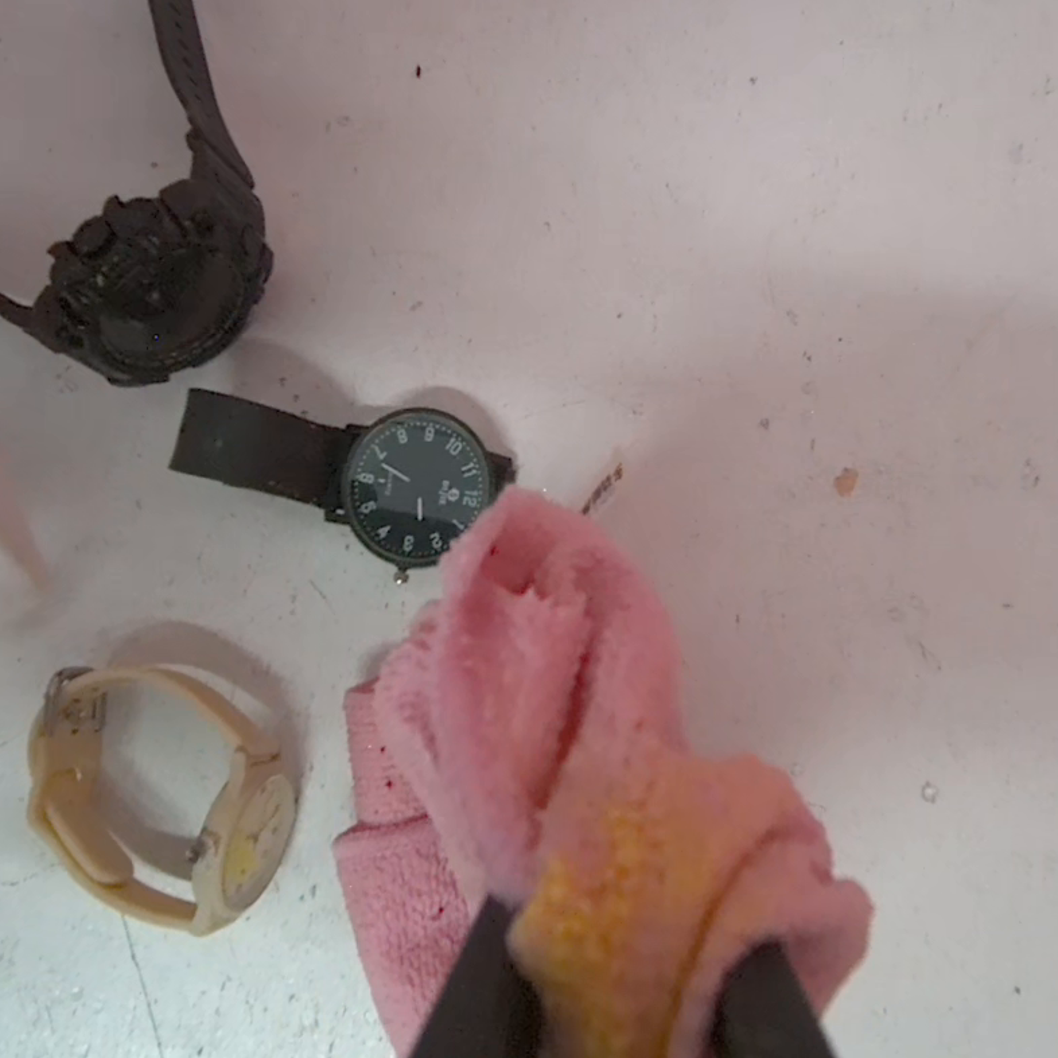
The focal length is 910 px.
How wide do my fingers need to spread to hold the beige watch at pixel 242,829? approximately 3 inches
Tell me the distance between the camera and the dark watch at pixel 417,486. approximately 10 inches
